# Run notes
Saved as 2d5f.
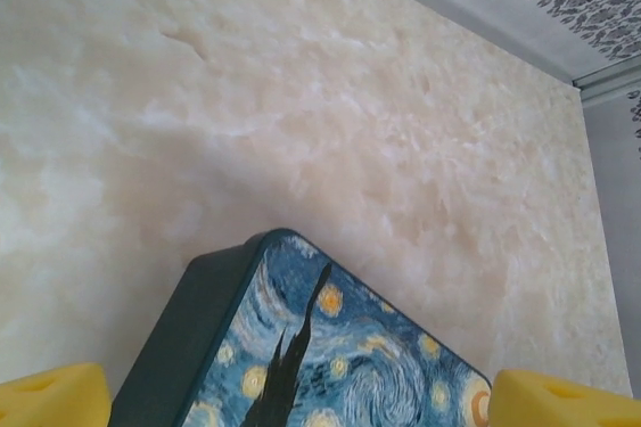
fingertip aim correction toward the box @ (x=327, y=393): Right: 11 millimeters and down: 68 millimeters.
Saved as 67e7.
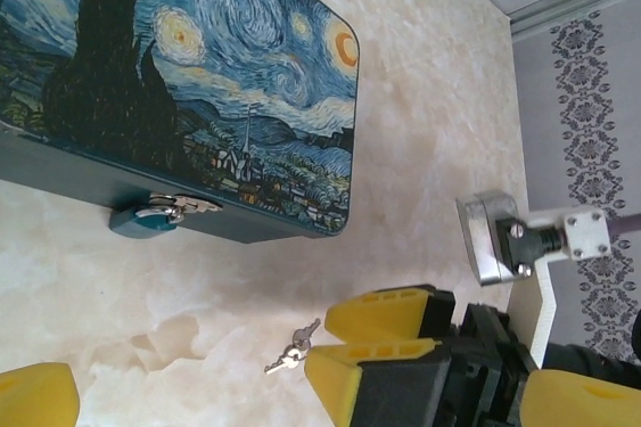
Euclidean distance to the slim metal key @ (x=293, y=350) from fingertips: 216 millimeters.
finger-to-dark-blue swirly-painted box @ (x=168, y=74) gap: 134 millimeters.
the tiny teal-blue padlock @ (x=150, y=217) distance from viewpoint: 211 millimeters.
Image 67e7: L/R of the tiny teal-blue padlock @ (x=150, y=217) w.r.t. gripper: Left.
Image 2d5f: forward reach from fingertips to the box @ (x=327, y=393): 63 millimeters.
